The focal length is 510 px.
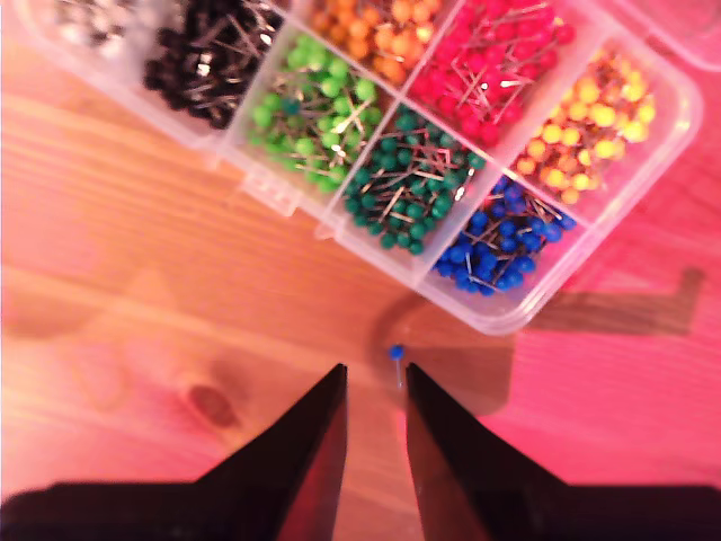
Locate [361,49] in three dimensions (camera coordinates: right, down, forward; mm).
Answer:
(-1, -46, 105)

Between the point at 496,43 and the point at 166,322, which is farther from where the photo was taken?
the point at 166,322

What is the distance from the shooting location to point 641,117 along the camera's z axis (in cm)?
10.6

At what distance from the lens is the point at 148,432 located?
157mm

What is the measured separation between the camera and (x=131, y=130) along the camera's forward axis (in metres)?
0.123

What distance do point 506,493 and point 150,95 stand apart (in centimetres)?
10.3

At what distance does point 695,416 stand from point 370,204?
0.109 m

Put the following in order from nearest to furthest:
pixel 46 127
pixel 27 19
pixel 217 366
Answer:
pixel 27 19, pixel 46 127, pixel 217 366

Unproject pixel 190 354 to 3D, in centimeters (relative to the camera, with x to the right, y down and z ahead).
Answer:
(-5.0, 2.3, 14.6)

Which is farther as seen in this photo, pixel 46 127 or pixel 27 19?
pixel 46 127

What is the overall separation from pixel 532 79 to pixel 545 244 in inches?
1.43

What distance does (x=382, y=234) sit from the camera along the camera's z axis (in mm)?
119

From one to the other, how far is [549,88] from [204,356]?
0.366 ft

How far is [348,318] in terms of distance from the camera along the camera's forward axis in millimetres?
138

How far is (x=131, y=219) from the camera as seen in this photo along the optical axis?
13.1 cm

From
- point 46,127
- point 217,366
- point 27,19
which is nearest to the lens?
point 27,19

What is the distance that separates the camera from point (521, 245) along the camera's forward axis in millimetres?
120

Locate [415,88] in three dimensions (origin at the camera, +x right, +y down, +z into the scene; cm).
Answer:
(1.0, -3.9, 10.8)

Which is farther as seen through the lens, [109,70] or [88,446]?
[88,446]

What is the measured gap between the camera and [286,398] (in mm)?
149

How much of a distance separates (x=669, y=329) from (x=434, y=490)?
0.259 ft

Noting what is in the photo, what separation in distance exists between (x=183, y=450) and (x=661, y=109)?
0.156m

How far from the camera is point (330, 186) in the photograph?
0.377ft
